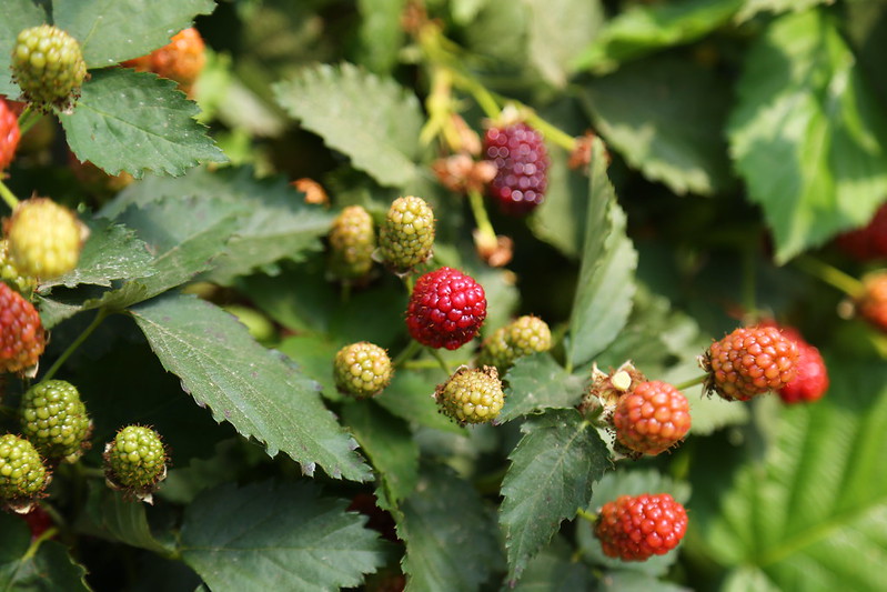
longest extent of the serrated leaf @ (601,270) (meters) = 0.05
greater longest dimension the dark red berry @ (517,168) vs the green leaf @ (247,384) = green leaf
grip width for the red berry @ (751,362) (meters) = 0.02
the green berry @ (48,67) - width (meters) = 0.02
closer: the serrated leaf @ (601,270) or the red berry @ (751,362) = red berry
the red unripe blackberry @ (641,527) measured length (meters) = 0.02
